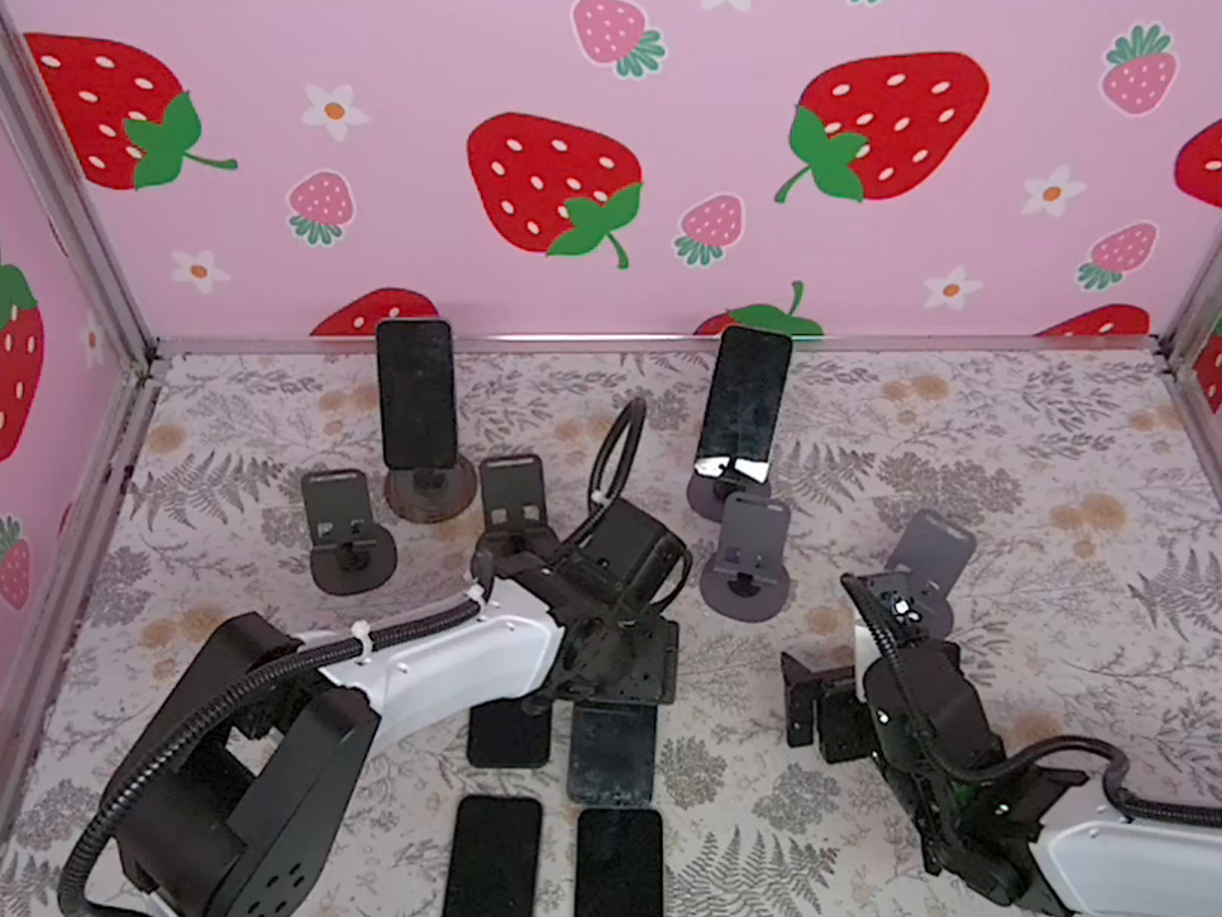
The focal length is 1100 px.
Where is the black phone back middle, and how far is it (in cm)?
(418, 432), 102.3 cm
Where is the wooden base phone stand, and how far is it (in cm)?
(415, 493), 110.1 cm
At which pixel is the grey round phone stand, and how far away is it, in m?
(352, 556), 1.055 m
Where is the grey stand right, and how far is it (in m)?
(929, 556), 0.951 m
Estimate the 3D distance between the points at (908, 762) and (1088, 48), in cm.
69.3
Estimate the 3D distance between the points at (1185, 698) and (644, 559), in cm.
54.5
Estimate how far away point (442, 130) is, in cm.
107.2
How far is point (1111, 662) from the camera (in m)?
0.986
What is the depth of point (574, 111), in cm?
105.9
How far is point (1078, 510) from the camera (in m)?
1.094
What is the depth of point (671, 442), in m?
1.151
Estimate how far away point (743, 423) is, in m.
1.030
